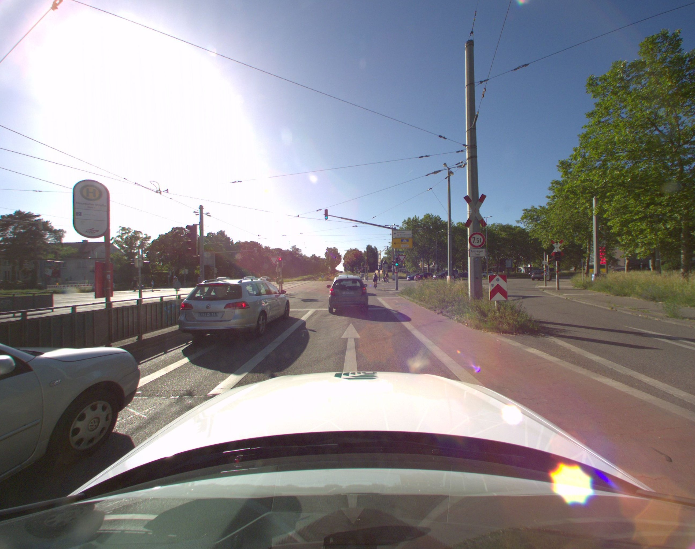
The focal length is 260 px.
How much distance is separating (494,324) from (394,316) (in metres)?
3.45

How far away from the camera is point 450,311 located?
9611 millimetres

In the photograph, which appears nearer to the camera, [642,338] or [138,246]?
[642,338]

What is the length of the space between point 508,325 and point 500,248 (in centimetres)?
8207

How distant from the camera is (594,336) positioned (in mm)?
6366

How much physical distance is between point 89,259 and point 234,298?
9330 cm

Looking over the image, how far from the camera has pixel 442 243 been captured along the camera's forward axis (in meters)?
70.1

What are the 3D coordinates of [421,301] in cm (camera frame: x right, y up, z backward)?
(361, -149, -1366)

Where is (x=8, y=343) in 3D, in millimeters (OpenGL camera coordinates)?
(-2447, -496, -1852)

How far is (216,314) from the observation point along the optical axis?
5.84 metres

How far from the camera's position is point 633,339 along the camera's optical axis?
6025 mm

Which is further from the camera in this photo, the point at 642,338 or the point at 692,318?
the point at 692,318

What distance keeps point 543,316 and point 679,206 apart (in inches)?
602

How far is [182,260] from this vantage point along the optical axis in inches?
2313

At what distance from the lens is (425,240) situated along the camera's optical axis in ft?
232

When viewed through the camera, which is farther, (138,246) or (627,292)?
(138,246)

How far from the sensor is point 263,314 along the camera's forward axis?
7007mm

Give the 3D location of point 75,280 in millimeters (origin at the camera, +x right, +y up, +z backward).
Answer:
(-63194, -1772, -59312)

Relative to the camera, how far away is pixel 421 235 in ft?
236

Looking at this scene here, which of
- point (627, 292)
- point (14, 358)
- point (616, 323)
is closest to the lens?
point (14, 358)

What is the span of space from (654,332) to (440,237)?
217 feet

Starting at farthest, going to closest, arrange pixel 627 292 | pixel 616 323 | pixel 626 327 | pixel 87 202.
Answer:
1. pixel 627 292
2. pixel 616 323
3. pixel 626 327
4. pixel 87 202

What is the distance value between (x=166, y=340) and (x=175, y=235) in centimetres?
6847
